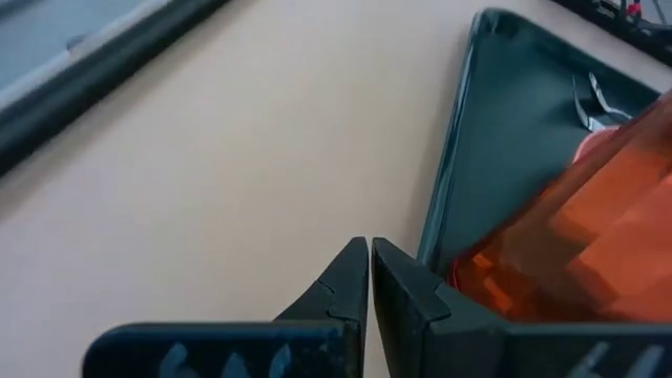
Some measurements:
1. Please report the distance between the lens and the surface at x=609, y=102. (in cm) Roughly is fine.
Estimated at 39 cm.
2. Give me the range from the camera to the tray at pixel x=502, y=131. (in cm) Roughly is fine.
Estimated at 31 cm.
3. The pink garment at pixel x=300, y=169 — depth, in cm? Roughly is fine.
I can't spot any pink garment.
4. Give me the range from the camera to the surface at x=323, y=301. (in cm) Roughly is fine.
It's roughly 6 cm from the lens.
